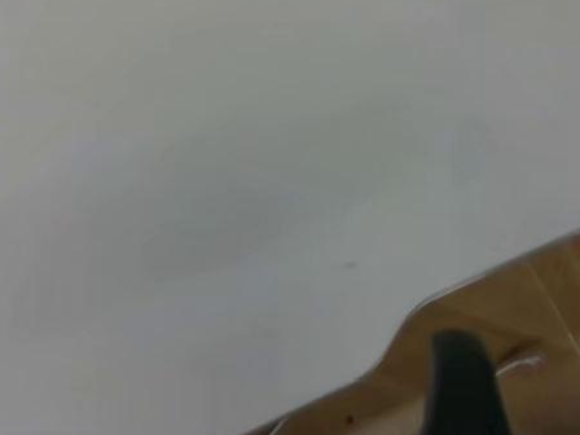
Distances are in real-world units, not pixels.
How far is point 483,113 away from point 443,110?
24 millimetres

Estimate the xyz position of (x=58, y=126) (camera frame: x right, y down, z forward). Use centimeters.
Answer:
(-14.1, -5.6, 49.3)

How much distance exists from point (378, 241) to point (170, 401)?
146 millimetres

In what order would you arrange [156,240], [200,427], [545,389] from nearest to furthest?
[200,427] < [156,240] < [545,389]

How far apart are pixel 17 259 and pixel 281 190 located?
0.156 meters

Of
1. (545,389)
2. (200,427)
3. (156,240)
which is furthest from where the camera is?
(545,389)

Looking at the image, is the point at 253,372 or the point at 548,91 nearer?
the point at 253,372

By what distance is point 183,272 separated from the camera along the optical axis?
1.510ft

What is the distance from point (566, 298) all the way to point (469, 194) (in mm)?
636

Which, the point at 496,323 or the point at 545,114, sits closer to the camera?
the point at 545,114

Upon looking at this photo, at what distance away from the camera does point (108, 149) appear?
48.7 cm

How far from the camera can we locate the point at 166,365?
44.5cm

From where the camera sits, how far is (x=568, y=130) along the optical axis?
1.553 feet

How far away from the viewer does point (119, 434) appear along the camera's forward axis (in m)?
0.435

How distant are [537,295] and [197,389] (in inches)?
27.79

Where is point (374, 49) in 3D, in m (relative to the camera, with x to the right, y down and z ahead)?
(0.054, -0.106, 0.498)

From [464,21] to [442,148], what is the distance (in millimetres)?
89

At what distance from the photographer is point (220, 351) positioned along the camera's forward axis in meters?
0.445

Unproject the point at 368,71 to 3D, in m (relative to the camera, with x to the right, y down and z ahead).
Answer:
(0.049, -0.092, 0.494)

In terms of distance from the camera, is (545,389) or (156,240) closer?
(156,240)

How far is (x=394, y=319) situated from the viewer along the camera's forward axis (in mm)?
446

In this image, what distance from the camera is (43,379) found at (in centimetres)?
44.6

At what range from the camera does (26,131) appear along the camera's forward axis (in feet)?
1.617
